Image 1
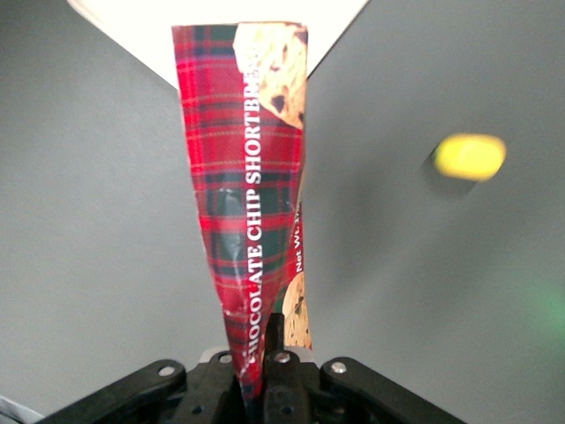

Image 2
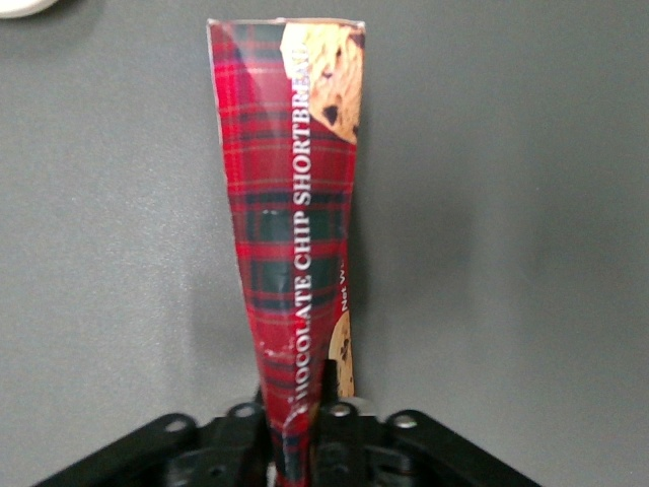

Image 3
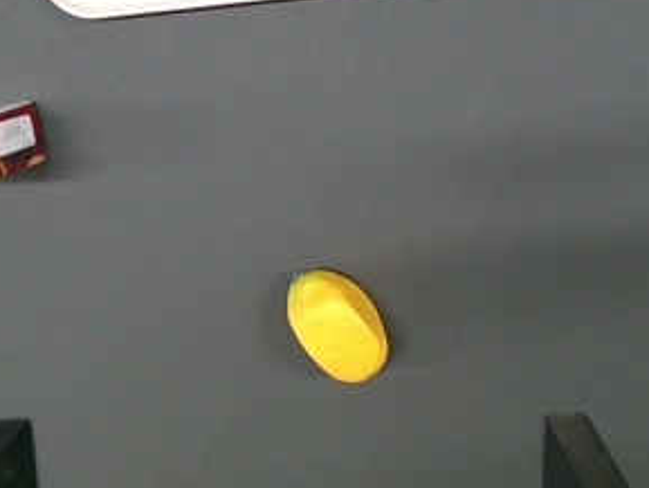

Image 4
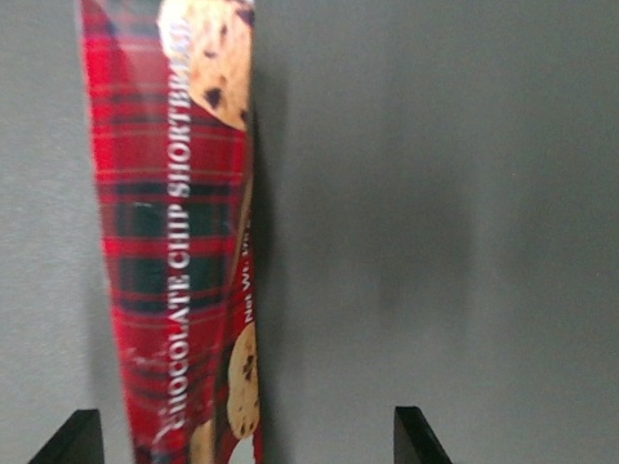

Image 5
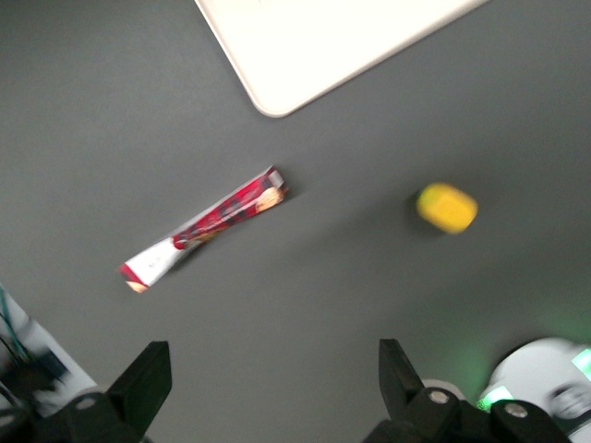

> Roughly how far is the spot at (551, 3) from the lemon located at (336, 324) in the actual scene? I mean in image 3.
0.248 m
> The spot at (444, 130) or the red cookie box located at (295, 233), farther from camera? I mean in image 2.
the spot at (444, 130)
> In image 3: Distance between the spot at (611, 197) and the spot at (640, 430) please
0.177 m
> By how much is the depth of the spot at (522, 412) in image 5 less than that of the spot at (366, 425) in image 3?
0.553 m
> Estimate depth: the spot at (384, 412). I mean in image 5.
0.652 m
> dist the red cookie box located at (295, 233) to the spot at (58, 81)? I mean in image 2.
0.145 m
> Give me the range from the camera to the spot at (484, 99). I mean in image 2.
0.197 m
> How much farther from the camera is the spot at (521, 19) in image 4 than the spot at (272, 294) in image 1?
0.103 m
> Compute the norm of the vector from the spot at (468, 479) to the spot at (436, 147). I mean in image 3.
0.251 m
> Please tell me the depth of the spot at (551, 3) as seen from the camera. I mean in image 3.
0.536 m
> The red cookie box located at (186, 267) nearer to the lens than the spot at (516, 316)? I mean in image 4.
yes
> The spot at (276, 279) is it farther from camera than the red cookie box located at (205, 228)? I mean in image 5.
yes
